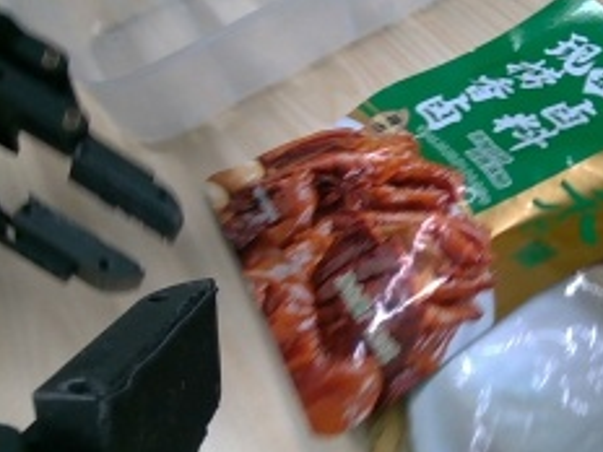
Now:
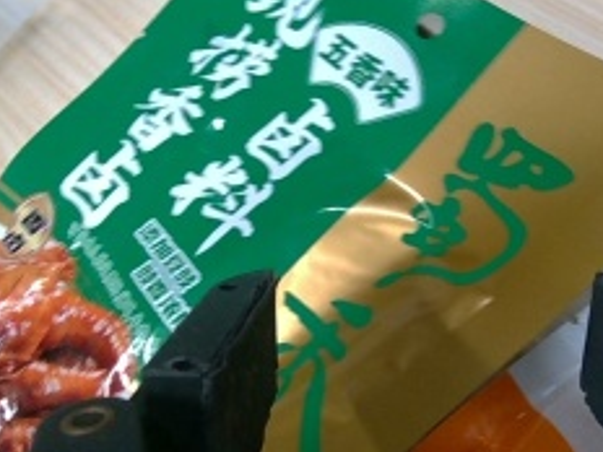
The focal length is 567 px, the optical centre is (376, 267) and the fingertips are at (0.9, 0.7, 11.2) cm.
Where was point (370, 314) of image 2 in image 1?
out of view
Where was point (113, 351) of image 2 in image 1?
[450, 184]
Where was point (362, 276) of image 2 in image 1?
out of view
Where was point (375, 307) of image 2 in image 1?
out of view
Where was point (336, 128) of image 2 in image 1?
[598, 114]
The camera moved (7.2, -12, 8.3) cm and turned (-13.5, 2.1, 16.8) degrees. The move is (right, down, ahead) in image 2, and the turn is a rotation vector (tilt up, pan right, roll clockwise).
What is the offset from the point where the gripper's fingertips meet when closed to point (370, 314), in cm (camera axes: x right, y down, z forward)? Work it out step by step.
Same point in image 1: out of view, so can't triangulate
Estimated depth ≈ 13.3 cm
Right of the camera = (x − centre x) × depth ÷ focal length = (370 − 376) × 13.3 ÷ 567 = -0.1 cm
Down from the camera = (y − centre y) × depth ÷ focal length = (314 − 267) × 13.3 ÷ 567 = 1.1 cm
Offset = (right, down, depth) − fingertips = (-0.1, 1.1, 13.3) − (0.9, 0.7, 11.2) = (-1.0, 0.4, 2.1) cm
Between the fingers? no
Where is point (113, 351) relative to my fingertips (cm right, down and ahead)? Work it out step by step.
Same point in image 1: (450, 184)
Lens distortion: small
Corrected for the turn = (450, 184) rotated by (13.5, -2.1, -16.8) degrees = (384, 26)
Shift in y = 26 − 351 = -325 px
Pixels from centre = 26 − 267 = -241 px
Depth = (focal length × move down − pixels from centre × move ahead) ÷ shift = (567 × (-12) − (-241) × 8.3) ÷ (-325) = (-6804 − (-2000.3)) ÷ (-325) = -4803.7 ÷ (-325) = 14.8 cm
Right of the camera = (x − centre x) × depth ÷ focal length = (113 − 376) × 14.8 ÷ 567 = -6.9 cm
Down from the camera = (y − centre y) × depth ÷ focal length = (351 − 267) × 14.8 ÷ 567 = 2.2 cm
Offset = (right, down, depth) − fingertips = (-6.9, 2.2, 14.8) − (0.9, 0.7, 11.2) = (-7.8, 1.5, 3.6) cm
Between the fingers? no
